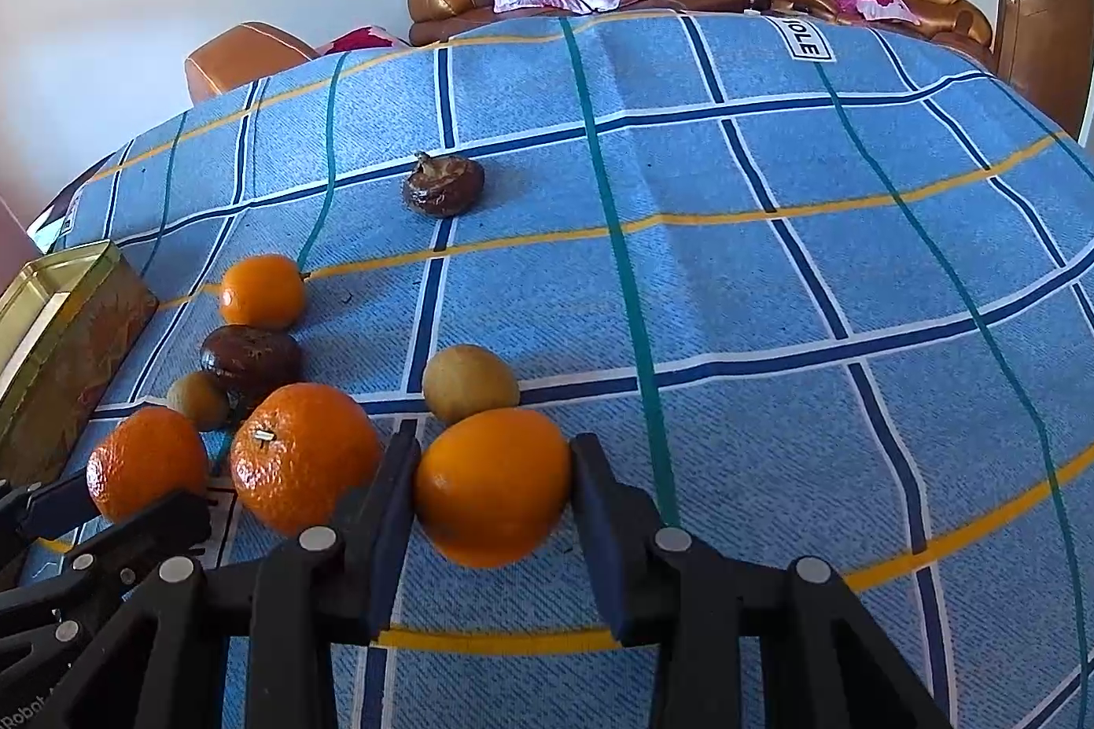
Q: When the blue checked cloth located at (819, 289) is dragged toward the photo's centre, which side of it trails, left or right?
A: right
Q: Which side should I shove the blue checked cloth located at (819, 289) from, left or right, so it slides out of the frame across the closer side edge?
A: left
